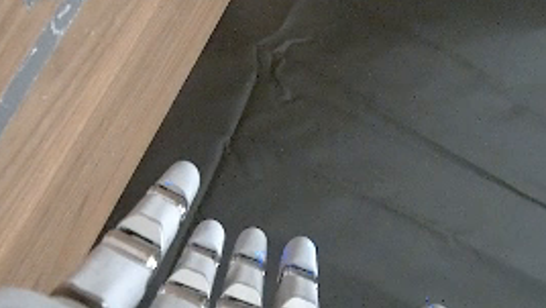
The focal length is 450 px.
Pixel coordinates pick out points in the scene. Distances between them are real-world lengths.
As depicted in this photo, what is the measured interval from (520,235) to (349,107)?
0.255 m

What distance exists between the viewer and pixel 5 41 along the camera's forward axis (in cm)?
23.2

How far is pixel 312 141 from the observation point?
546 mm

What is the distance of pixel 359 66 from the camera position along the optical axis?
58.3 centimetres

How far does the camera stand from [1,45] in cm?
23.0

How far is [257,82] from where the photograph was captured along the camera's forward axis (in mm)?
562

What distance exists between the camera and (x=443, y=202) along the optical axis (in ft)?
1.804

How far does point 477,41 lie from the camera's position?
0.614m

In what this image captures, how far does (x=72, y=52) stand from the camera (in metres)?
0.295

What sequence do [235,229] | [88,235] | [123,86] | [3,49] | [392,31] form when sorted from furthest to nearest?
[392,31] > [235,229] > [88,235] > [123,86] > [3,49]

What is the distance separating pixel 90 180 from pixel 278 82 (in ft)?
0.829

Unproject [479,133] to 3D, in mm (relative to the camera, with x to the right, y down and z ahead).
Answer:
(254, -19, 580)

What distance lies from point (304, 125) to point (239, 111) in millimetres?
78

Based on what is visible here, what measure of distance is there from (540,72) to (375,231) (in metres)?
0.292

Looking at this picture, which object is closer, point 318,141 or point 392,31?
point 318,141

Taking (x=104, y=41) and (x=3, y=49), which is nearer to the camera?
(x=3, y=49)

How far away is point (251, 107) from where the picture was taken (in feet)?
1.806

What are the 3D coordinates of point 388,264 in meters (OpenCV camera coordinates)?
(0.135, 0.121, 0.522)

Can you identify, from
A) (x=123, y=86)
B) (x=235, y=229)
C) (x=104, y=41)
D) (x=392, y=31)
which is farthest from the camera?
(x=392, y=31)

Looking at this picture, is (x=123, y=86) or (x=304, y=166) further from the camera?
(x=304, y=166)

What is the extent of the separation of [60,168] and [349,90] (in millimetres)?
351

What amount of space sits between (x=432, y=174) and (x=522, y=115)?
141mm

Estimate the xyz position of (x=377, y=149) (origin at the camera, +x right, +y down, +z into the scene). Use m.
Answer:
(0.125, -0.001, 0.555)
